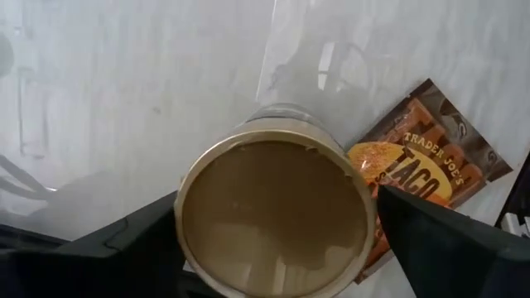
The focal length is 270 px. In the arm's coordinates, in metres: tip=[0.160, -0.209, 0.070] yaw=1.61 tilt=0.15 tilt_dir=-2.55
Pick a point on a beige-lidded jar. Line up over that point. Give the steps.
Beige-lidded jar: pixel (273, 207)
Where the gripper would land: (291, 198)
Gap right in the image ~ -0.006 m
Gap up in the image ~ 0.008 m (as if seen from straight overhead; perspective puts the point's pixel below the landing spot)
Image right, in the arm's axes = (cos(yaw), sin(yaw)) = (cos(1.61), sin(1.61)) = (-0.039, 0.999)
Image up, in the arm's axes = (-sin(yaw), cos(yaw)) = (-0.999, -0.039)
Move = gap right * image right + gap up * image up = -0.006 * (-0.039, 0.999) + 0.008 * (-0.999, -0.039) = (-0.008, -0.006) m
Target = tip + move = (0.160, -0.209) + (-0.008, -0.006) = (0.152, -0.215) m
Distance to move = sqrt((-0.008)**2 + (-0.006)**2) = 0.010 m
Lined up before moving (within 0.02 m)? 0.010 < 0.02, so yes
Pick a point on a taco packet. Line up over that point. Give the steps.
Taco packet: pixel (414, 177)
Where the gripper would land: (291, 198)
Gap right in the image ~ 0.080 m
Gap up in the image ~ -0.012 m (as if seen from straight overhead; perspective puts the point's pixel above the landing spot)
Image right, in the arm's axes = (cos(yaw), sin(yaw)) = (cos(1.61), sin(1.61)) = (-0.039, 0.999)
Image up, in the arm's axes = (-sin(yaw), cos(yaw)) = (-0.999, -0.039)
Move = gap right * image right + gap up * image up = 0.080 * (-0.039, 0.999) + (-0.012) * (-0.999, -0.039) = (0.009, 0.080) m
Target = tip + move = (0.160, -0.209) + (0.009, 0.080) = (0.169, -0.129) m
Distance to move = sqrt(0.009**2 + 0.080**2) = 0.081 m
Lined up before moving (within 0.02 m)? 0.081 >= 0.02, so no
